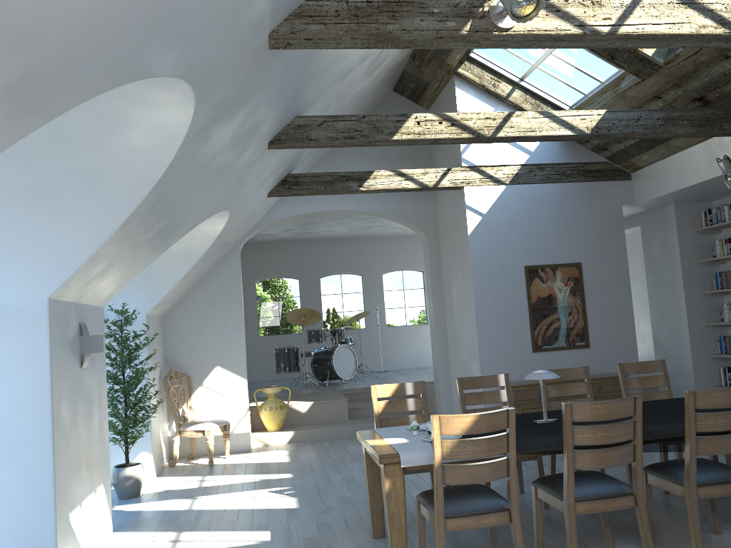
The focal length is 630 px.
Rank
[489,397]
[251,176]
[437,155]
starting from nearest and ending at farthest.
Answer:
1. [489,397]
2. [251,176]
3. [437,155]

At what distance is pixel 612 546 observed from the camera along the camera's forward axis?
13.0ft

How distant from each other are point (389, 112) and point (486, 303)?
316 cm

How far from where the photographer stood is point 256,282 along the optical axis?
44.7 ft

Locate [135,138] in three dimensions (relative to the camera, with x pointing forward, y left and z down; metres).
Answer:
(3.56, 1.30, -0.76)

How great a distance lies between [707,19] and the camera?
382 centimetres

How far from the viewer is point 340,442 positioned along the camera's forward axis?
27.5 feet

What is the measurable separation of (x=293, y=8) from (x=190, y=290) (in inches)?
216

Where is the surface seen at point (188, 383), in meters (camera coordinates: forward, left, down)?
(8.10, 2.27, 1.40)

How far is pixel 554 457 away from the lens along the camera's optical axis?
5.37m

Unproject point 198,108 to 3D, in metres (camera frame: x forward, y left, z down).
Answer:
(3.42, 0.90, -0.90)

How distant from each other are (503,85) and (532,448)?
204 inches

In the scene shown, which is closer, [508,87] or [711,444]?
[711,444]

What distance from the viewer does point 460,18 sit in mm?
3571

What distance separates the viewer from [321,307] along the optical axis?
13.7 meters

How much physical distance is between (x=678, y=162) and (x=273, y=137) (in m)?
4.65

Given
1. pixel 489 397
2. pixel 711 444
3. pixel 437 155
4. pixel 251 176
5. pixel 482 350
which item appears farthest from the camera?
pixel 437 155

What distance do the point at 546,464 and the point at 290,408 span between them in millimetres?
3966

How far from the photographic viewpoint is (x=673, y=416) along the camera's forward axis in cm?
427

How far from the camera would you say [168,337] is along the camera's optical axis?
26.8 ft

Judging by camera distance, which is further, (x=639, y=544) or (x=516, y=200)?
(x=516, y=200)

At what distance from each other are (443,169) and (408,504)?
4.01 metres

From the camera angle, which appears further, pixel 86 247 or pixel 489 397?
pixel 489 397
